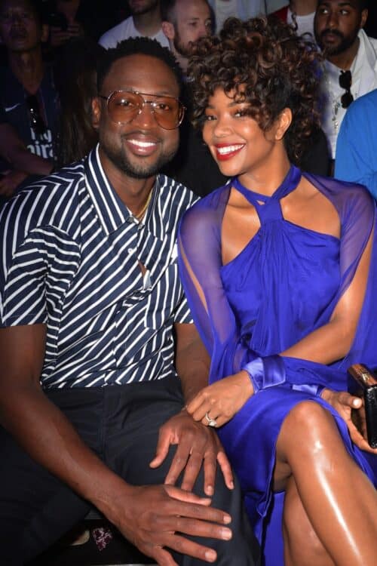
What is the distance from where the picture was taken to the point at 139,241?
2.07 m

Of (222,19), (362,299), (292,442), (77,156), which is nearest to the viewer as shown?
(292,442)

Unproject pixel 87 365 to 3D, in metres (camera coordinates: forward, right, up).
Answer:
(2.03, -0.28, -0.22)

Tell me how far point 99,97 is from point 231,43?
41 cm

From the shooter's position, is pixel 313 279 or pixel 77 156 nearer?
pixel 313 279

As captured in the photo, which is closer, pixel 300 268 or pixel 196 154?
pixel 300 268

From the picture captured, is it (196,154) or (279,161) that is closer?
(279,161)

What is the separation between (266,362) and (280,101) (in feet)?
2.46

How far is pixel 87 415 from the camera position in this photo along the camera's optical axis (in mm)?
1985

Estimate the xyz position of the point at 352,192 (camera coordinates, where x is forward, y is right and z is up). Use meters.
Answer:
(2.10, 0.46, 0.25)

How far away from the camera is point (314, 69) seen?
7.30 ft

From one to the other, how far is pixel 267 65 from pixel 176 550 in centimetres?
129

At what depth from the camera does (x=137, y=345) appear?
6.72 ft

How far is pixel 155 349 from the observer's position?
210 centimetres

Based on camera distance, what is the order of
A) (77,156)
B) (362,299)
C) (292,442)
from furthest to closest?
(77,156) > (362,299) > (292,442)

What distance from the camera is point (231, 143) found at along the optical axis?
6.75 ft

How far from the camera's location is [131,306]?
2.04 metres

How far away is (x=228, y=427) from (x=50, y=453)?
45cm

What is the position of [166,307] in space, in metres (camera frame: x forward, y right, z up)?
(2.09, -0.06, -0.07)

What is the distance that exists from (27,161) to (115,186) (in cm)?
202

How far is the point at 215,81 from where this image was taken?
81.6 inches

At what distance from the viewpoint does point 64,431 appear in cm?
181

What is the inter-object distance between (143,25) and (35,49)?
0.76 m
